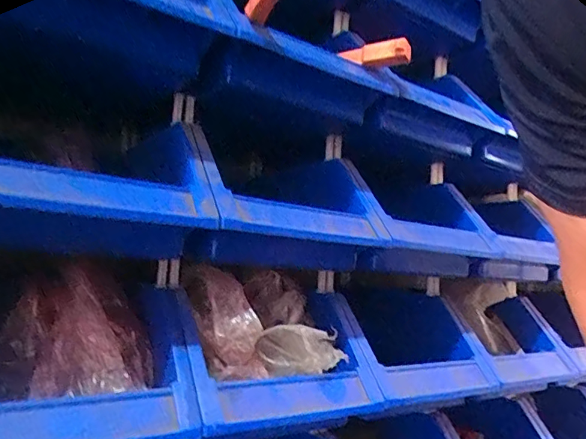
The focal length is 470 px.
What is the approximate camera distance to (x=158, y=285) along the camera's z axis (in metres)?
0.479

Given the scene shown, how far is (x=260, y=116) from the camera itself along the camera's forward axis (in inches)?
25.51

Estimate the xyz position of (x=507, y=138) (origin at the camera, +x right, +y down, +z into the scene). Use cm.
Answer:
(31.0, -11.7, 68.2)

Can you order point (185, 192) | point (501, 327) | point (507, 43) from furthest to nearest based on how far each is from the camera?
point (501, 327), point (185, 192), point (507, 43)

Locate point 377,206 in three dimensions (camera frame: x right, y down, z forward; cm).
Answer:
(10.0, -1.6, 56.3)

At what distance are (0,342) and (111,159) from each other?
30.4 cm

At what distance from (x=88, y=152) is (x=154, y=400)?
0.350m

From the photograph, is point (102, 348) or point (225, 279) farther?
point (225, 279)

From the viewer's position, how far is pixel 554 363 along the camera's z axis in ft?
2.383

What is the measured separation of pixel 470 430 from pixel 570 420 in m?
0.216

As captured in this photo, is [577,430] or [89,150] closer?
[89,150]

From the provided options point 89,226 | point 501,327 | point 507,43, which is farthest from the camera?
point 501,327

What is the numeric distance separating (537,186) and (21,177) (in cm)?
38.7

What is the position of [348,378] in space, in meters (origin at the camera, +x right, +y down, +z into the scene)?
(0.058, 0.166, 0.493)

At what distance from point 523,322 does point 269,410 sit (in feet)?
1.878

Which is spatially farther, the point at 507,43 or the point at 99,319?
the point at 99,319

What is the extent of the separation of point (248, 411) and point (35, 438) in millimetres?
165

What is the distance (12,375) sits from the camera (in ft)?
1.389

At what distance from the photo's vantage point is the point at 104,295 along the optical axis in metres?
0.446

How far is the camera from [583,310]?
1.302 feet

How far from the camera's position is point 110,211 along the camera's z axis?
35.6cm

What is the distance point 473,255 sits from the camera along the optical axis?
658mm

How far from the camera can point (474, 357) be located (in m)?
0.627
